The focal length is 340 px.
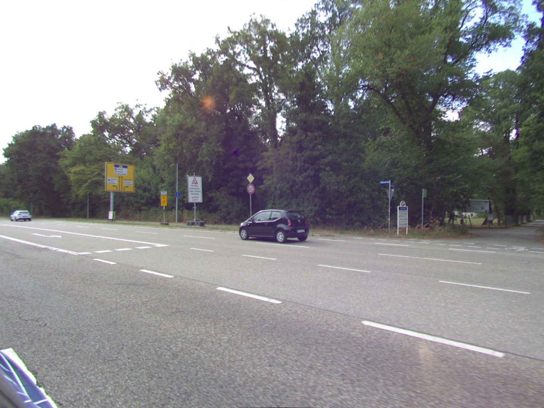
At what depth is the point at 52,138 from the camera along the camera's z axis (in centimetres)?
7123

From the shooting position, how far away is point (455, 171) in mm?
25109

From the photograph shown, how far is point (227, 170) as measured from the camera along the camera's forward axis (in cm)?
3618

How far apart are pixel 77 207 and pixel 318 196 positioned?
58.0m

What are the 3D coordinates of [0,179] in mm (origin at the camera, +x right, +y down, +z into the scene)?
(-49676, -4397, 63877)

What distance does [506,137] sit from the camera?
55.2 metres

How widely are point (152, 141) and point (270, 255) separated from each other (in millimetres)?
49192

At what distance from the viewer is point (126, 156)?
53551mm

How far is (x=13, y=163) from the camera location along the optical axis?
6716 cm

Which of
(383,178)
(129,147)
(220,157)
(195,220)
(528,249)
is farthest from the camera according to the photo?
(129,147)

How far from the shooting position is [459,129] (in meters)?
25.2

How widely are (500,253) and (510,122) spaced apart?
163ft

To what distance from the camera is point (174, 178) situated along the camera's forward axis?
41664mm

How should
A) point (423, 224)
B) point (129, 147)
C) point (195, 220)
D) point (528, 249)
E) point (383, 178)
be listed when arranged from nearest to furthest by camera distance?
point (528, 249)
point (423, 224)
point (383, 178)
point (195, 220)
point (129, 147)

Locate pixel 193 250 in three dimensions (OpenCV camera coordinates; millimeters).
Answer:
(-2836, 1644, 12365)

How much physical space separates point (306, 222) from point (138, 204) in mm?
35232

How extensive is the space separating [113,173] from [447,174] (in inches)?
1309

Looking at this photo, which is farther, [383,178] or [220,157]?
[220,157]

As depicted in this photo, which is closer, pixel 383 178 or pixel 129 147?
pixel 383 178

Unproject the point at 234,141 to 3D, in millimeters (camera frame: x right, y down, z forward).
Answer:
(-3756, -6187, 34838)

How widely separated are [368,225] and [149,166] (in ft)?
119

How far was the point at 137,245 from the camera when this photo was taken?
14.3m

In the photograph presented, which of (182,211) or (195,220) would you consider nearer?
(195,220)
